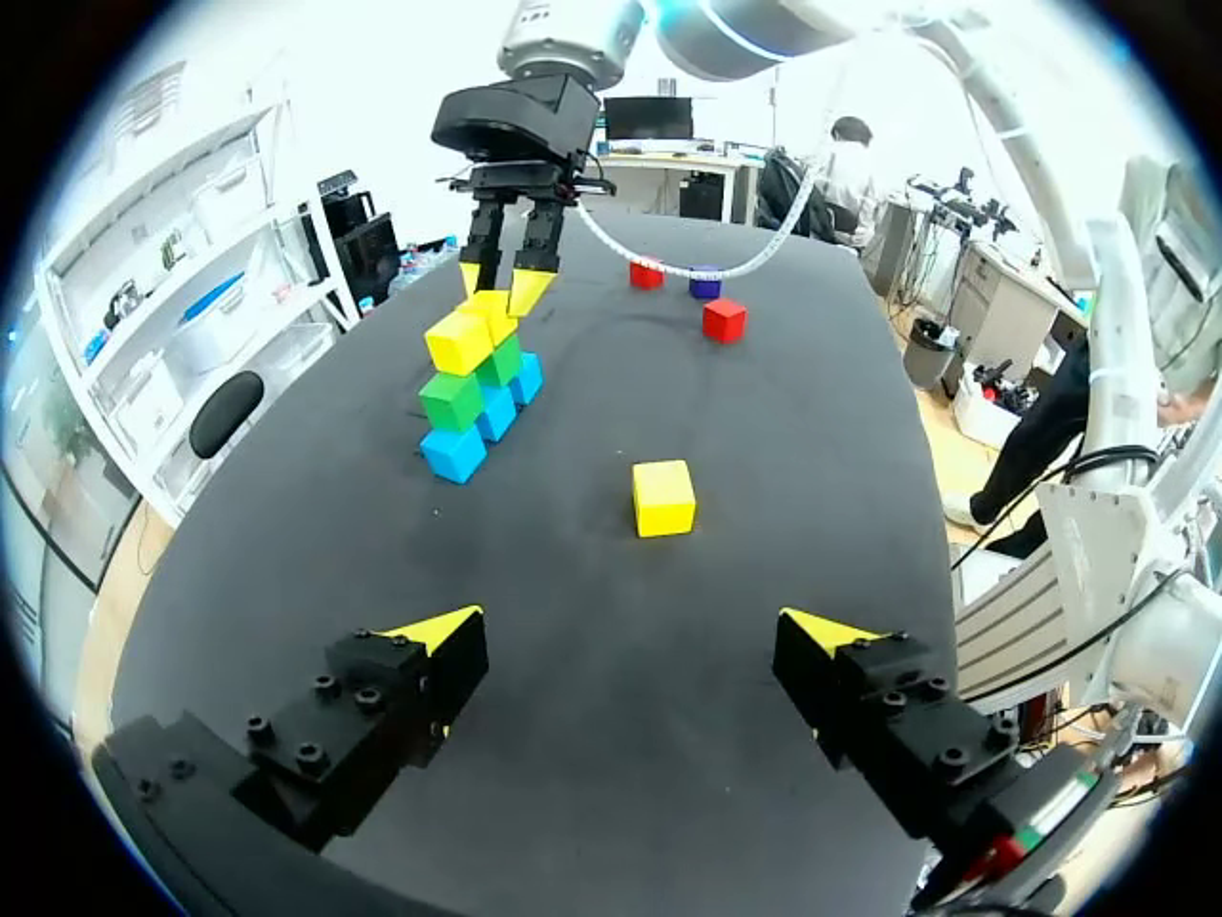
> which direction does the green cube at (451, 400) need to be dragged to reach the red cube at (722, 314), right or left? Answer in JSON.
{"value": "right"}
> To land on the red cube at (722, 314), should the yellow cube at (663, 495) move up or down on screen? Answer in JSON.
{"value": "up"}
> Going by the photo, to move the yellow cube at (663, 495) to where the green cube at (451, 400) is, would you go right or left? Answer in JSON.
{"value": "left"}
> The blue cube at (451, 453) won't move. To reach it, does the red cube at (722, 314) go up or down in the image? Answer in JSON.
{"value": "down"}
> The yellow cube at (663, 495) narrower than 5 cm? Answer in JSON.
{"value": true}
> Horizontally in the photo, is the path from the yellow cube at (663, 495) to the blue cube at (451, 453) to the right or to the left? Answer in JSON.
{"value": "left"}
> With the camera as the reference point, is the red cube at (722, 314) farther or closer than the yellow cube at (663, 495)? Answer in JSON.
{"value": "farther"}
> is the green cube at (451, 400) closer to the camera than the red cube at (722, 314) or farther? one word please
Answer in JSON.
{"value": "closer"}
